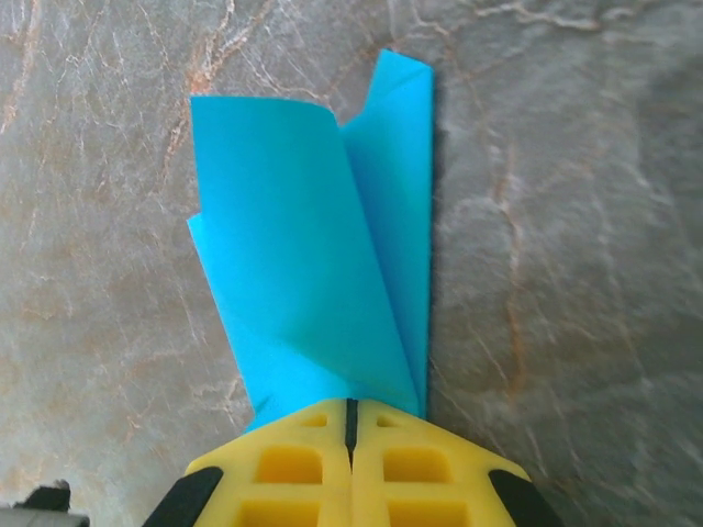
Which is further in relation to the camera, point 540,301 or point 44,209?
point 44,209

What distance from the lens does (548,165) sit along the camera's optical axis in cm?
6.2

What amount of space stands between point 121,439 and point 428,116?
0.212m

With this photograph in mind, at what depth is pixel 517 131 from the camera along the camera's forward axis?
2.50 inches

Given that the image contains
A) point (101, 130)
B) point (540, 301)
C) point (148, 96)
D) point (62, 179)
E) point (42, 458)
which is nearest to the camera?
point (540, 301)

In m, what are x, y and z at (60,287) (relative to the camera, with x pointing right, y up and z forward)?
(-0.149, -0.014, 0.214)

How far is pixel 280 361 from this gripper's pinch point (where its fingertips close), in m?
0.024

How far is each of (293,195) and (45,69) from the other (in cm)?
16.7

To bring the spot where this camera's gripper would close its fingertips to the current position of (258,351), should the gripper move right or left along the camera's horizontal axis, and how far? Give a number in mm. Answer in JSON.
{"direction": "left", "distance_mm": 25}

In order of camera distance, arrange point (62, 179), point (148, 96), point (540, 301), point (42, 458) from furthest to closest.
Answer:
point (42, 458)
point (62, 179)
point (148, 96)
point (540, 301)

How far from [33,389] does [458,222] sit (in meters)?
0.348

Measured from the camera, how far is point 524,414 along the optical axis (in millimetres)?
72

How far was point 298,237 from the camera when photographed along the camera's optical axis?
0.232ft

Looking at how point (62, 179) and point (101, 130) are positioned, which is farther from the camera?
point (62, 179)

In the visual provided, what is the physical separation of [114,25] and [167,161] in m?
0.047

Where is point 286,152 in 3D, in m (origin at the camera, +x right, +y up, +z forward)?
(-0.011, 0.017, 0.067)

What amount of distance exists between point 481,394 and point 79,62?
0.169m

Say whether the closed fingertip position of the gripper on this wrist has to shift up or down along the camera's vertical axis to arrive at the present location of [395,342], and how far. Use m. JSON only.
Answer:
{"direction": "up", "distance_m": 0.020}

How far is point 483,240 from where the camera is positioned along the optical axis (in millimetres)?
70

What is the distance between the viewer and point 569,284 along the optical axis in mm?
63

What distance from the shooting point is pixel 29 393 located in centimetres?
31.1

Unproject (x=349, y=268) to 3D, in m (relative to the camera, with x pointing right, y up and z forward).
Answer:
(-0.001, -0.001, 0.075)

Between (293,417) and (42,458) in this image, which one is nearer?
(293,417)

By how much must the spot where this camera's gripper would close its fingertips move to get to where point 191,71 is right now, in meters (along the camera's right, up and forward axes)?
(-0.043, 0.084, 0.017)

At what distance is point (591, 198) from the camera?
0.059m

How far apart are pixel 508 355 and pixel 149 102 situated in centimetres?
12.0

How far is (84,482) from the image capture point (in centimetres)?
26.5
